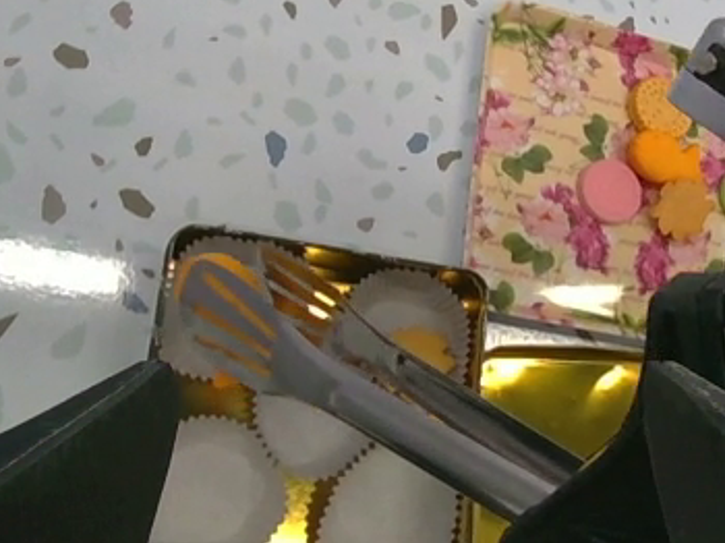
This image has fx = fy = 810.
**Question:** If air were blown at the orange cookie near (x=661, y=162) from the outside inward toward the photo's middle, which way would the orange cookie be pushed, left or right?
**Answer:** left

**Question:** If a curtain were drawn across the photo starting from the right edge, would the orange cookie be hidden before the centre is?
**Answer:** yes

